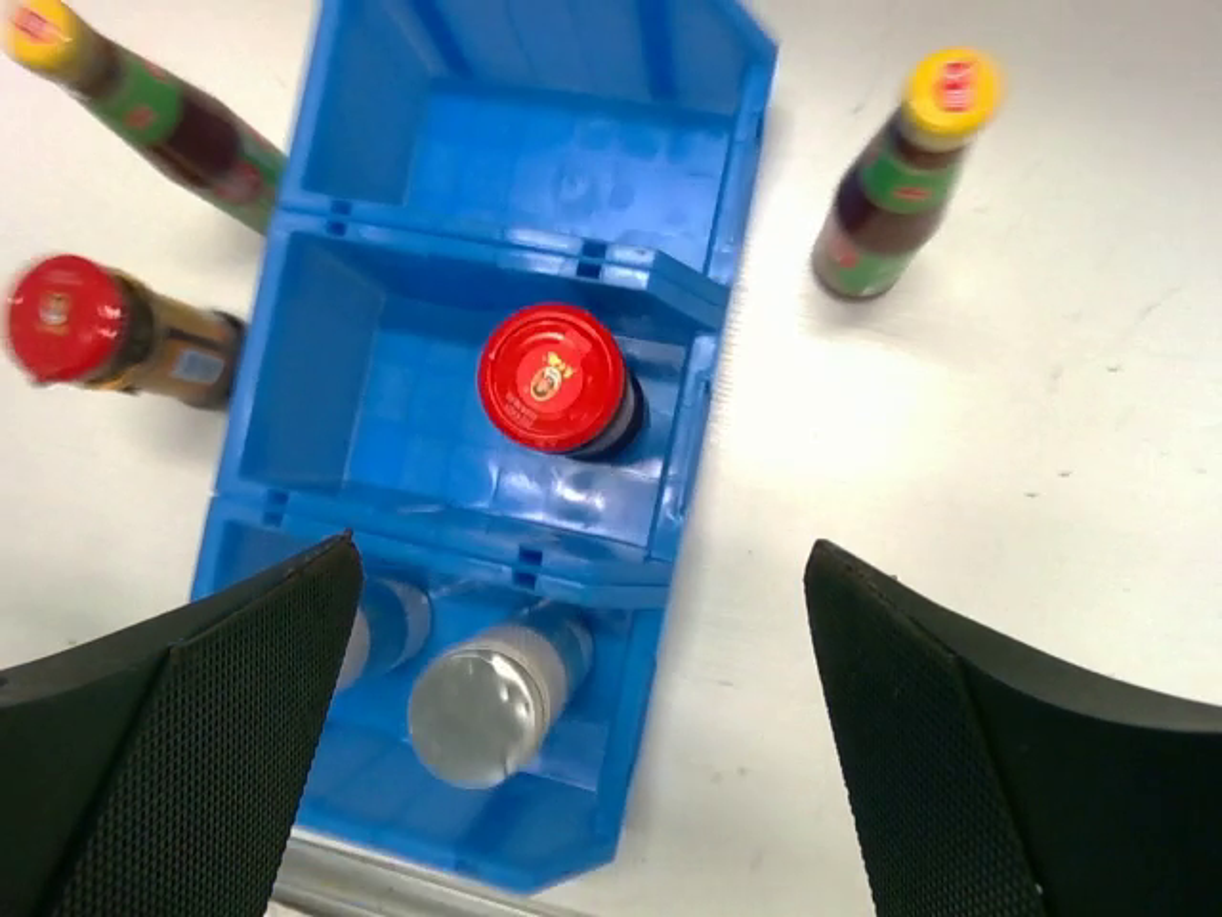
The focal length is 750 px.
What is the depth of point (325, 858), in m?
0.481
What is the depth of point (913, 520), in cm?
44.3
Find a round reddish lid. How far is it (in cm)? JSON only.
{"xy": [554, 373], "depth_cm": 33.4}
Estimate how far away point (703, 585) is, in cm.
45.8
